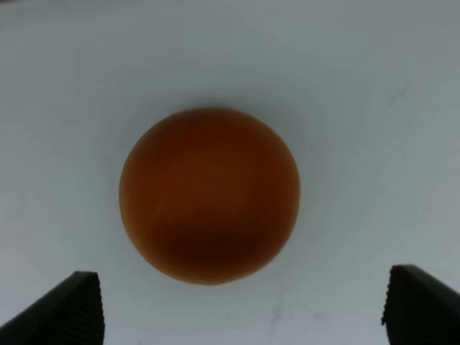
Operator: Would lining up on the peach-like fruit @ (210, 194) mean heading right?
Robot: no
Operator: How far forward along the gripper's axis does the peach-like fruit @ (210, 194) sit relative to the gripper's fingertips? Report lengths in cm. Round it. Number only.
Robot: 2
